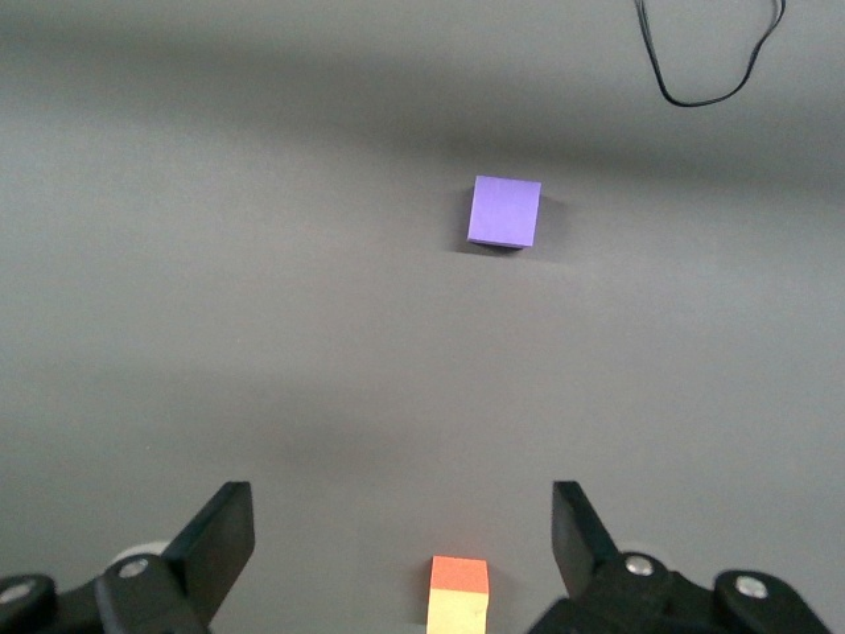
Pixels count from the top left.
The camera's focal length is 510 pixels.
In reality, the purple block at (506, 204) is 0.062 m wide.
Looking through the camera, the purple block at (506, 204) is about 0.483 m away.
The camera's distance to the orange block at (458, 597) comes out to 0.519 m.
